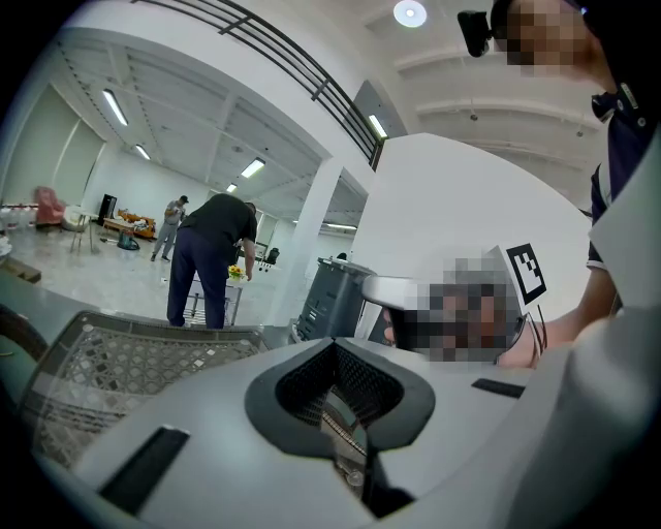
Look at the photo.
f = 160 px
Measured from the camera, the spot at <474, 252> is 1.3 m away.
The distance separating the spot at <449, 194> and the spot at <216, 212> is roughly 2.4 m.
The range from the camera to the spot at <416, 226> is 1.8 m.
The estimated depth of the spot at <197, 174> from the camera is 3.2 m.
